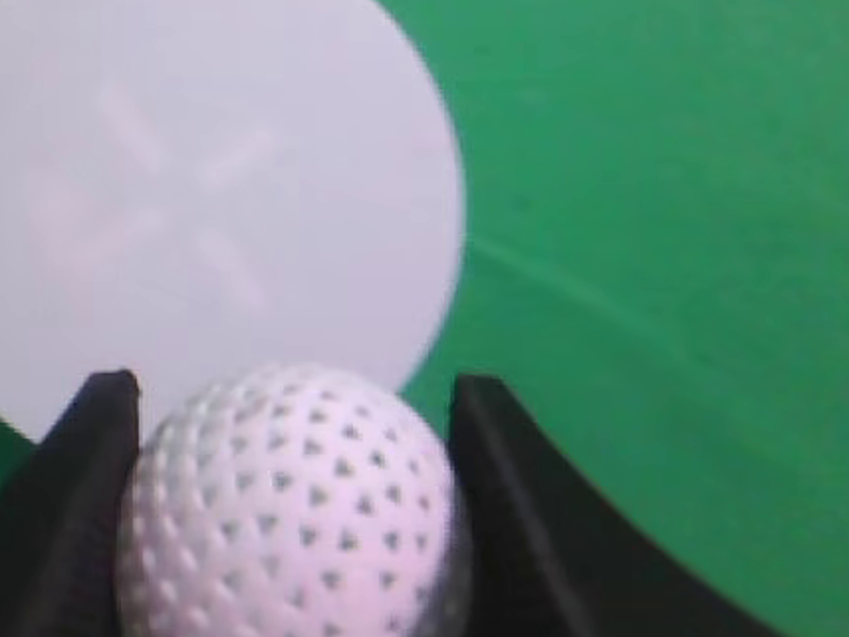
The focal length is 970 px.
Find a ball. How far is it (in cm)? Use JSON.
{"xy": [296, 540], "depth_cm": 9.2}
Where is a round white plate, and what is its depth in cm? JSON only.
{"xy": [175, 165], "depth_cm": 20.7}
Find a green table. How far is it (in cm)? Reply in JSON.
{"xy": [683, 52], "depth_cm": 20.0}
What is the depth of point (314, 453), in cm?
9.6
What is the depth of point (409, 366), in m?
0.204
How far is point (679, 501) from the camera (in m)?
0.199
